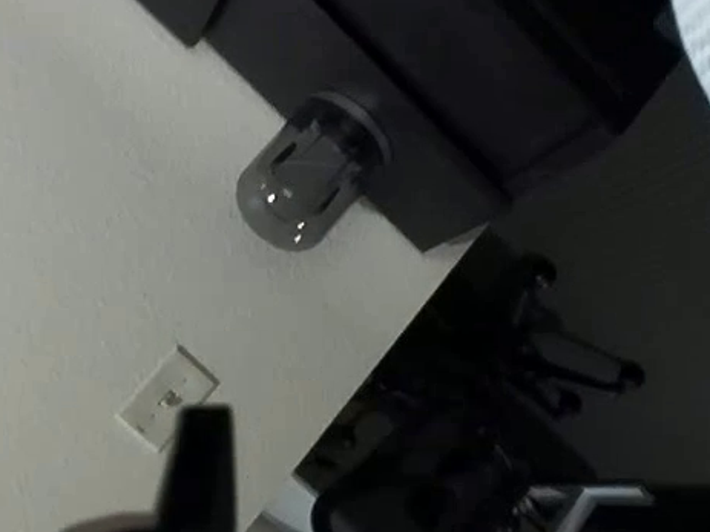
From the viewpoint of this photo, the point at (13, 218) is 1.19 meters away.
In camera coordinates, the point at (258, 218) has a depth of 1.27 meters.
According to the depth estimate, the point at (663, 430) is 2.67 meters from the camera.
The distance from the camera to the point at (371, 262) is 1.38 meters.
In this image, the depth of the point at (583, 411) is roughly 2.81 meters.
